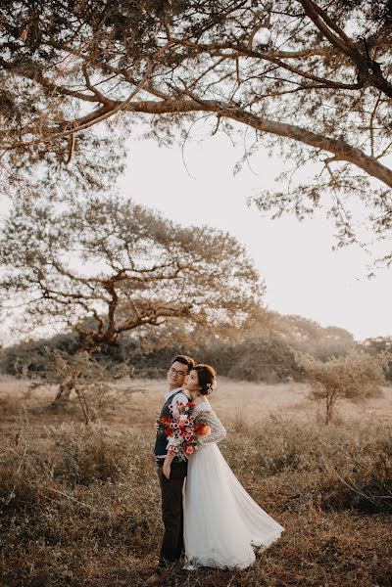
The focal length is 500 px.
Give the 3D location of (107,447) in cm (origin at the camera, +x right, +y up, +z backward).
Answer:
(-118, -205, -661)

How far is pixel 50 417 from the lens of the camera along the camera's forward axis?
12.1 meters

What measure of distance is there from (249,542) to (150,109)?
436 centimetres

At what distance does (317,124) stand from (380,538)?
468 cm

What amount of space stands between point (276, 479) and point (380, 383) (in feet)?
23.5

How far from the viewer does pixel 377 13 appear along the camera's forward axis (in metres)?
4.48

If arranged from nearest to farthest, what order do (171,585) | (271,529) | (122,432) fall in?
(171,585), (271,529), (122,432)

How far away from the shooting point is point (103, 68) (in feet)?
15.9

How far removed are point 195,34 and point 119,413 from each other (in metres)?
10.2

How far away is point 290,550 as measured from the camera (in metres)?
4.17

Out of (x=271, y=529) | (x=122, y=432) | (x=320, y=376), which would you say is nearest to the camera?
(x=271, y=529)

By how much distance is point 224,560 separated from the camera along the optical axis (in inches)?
152

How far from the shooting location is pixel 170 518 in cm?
391

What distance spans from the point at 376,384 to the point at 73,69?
10.7 meters

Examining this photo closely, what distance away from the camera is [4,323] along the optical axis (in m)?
13.6

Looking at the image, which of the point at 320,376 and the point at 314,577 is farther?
the point at 320,376

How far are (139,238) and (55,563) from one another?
32.7ft

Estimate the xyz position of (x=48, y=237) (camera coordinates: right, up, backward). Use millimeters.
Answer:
(-3895, 1488, -13164)

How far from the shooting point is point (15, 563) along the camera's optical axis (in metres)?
3.97

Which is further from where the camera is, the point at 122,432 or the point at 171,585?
the point at 122,432

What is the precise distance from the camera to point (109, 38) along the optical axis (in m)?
4.18

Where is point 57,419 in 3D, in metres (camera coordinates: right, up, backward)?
(-3.30, -2.99, -11.85)

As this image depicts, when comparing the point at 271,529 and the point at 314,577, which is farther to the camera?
the point at 271,529
